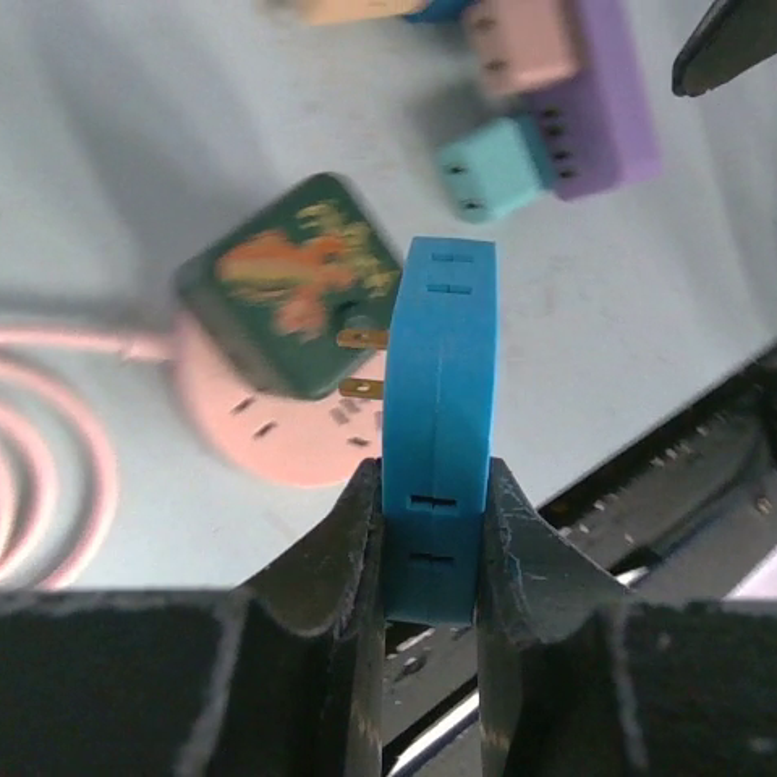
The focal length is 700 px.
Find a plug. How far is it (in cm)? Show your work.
Location: (486, 165)
Edges: (450, 193), (531, 152)
Size in pixels = sqrt((531 - 450)**2 + (193 - 152)**2) = 91 px
Actual size ~ 4.3 cm
Depth = focal length * actual size / size in pixels = 700 * 4.3 / 91 = 33.1 cm
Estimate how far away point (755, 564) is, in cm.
48.6
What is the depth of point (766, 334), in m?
0.495
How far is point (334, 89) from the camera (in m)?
0.307
